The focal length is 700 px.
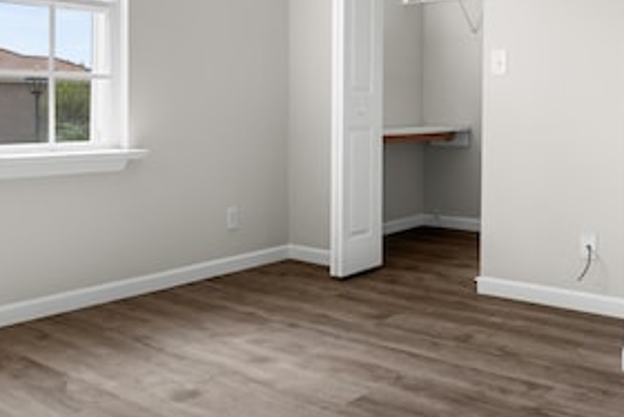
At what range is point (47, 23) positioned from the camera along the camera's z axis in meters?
3.41

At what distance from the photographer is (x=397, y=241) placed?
5.40m

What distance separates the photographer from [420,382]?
2656 mm

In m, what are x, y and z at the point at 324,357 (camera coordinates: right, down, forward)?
(0.05, 0.58, 2.93)

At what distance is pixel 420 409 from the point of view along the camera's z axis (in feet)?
7.96

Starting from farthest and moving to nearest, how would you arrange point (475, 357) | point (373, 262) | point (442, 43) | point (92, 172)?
point (442, 43) > point (373, 262) > point (92, 172) > point (475, 357)

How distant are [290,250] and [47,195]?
1.80 m

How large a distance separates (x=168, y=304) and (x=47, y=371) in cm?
98

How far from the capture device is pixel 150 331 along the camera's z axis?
3274 mm

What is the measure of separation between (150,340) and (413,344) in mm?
1124

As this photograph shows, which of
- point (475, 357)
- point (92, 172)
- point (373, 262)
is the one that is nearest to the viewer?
point (475, 357)

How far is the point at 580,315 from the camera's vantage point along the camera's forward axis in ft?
11.5

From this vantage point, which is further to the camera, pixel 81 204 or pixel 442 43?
pixel 442 43

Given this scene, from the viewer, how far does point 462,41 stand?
5.79 m

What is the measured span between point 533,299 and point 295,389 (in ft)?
5.44

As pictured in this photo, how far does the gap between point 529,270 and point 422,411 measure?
5.21ft

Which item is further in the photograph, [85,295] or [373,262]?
[373,262]

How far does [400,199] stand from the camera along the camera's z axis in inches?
230

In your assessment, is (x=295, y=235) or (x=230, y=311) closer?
(x=230, y=311)

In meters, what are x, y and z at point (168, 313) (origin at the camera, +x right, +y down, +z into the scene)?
(-0.69, 0.49, 3.55)

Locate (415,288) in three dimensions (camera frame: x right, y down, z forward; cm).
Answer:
(58, 43, 402)

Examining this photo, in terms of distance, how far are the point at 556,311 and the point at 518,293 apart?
25cm

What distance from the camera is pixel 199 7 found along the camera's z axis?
401 cm
